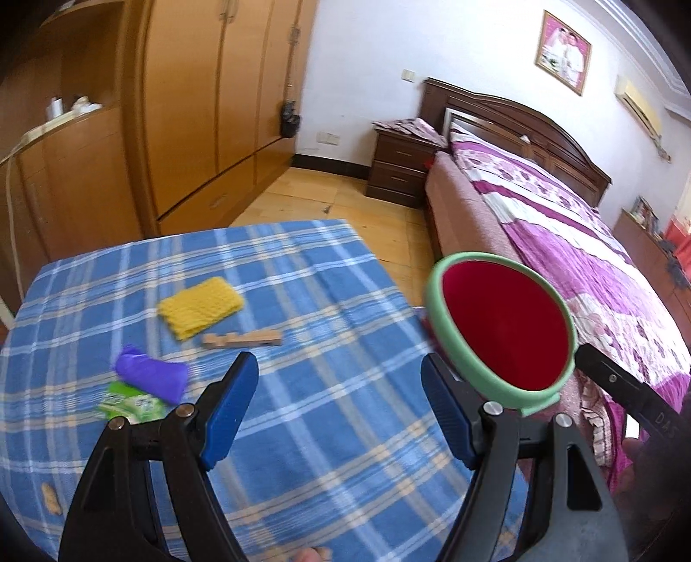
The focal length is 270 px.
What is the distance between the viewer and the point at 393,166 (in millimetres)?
1666

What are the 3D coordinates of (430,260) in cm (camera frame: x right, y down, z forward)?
(48.9, -14.0, 140.7)

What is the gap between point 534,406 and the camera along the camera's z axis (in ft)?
0.718

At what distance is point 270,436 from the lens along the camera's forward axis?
179 mm

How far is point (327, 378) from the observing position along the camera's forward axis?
0.743 feet

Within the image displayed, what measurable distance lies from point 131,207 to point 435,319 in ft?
2.927

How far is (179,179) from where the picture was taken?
746 millimetres

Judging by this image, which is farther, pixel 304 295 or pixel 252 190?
pixel 252 190

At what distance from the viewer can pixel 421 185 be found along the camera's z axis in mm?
1718

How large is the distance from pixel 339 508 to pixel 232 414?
14.4 centimetres

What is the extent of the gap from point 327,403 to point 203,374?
11.3cm

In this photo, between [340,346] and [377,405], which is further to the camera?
[340,346]

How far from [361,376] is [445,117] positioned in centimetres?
200.0

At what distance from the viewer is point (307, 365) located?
0.233 metres

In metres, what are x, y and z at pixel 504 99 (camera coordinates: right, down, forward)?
(1.251, -1.441, 1.376)

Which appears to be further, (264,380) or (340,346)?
(340,346)

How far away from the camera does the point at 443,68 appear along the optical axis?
54.10 inches

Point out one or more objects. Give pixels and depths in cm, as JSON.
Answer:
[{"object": "plaid table", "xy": [302, 389], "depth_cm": 21.4}]
